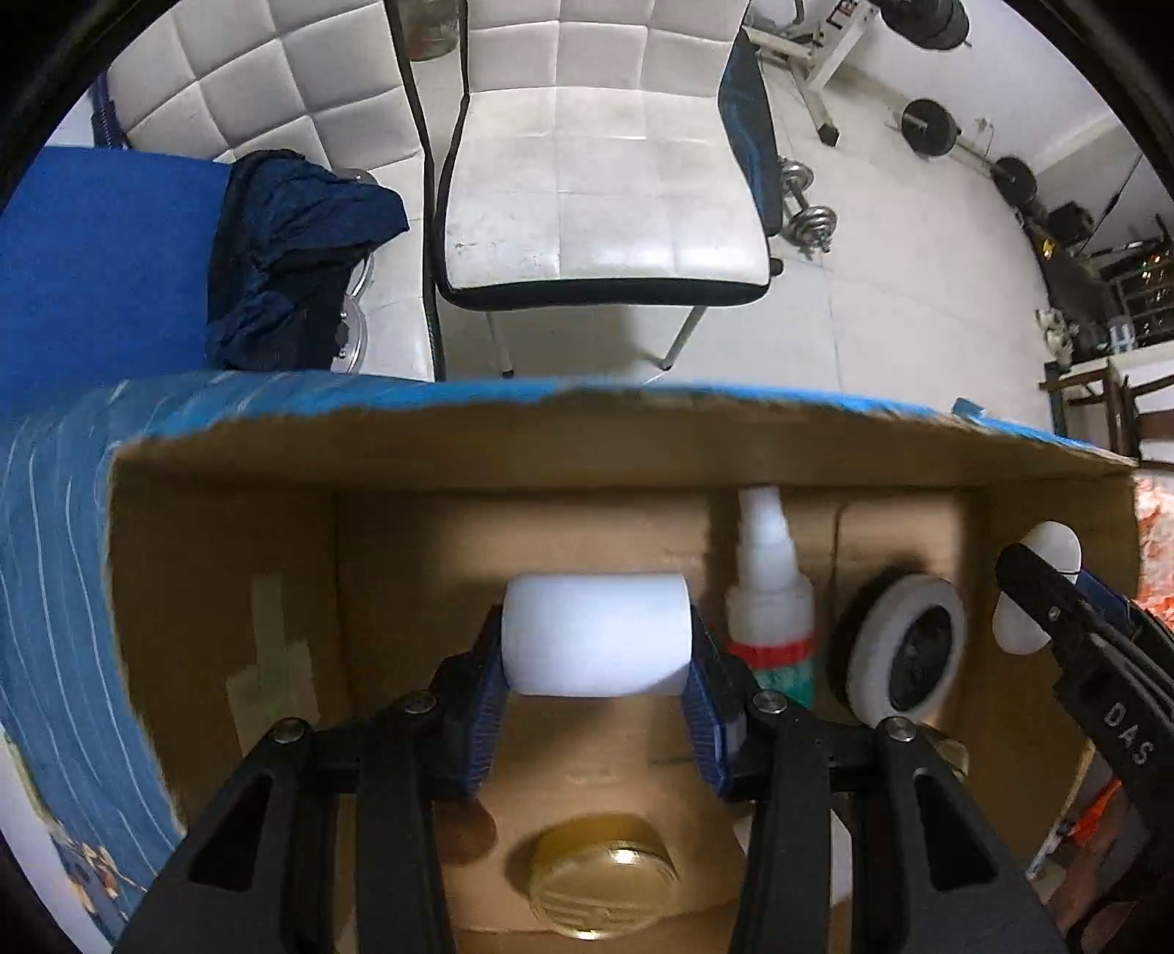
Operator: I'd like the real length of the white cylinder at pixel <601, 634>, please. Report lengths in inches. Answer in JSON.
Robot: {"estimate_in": 1.7}
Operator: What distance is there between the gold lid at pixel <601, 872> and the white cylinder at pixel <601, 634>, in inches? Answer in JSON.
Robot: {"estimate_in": 4.8}
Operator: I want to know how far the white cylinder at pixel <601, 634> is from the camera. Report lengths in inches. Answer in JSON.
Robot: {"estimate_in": 3.7}
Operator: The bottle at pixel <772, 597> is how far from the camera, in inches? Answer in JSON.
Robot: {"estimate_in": 5.6}
